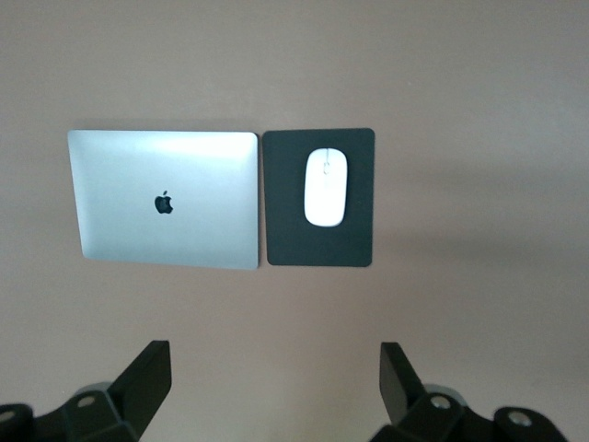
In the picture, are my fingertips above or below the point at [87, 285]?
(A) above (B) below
B
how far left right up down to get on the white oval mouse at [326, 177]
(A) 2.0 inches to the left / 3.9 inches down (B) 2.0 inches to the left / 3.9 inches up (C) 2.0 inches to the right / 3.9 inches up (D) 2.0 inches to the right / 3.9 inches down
C
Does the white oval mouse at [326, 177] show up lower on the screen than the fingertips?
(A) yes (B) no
B
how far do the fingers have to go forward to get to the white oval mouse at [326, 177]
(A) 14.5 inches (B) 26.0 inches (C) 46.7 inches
A
